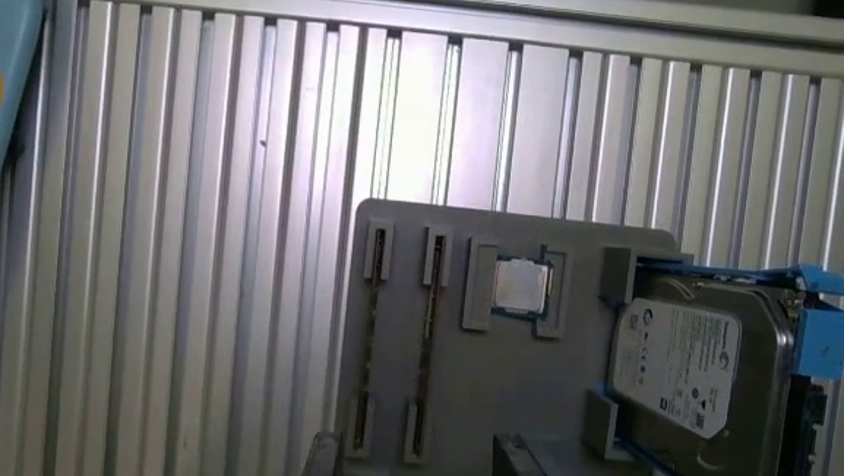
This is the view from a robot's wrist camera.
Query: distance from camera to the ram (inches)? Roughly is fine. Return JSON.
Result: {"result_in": 14}
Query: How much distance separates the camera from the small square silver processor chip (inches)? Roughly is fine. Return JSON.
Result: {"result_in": 14}
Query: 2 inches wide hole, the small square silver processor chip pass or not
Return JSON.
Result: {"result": true}
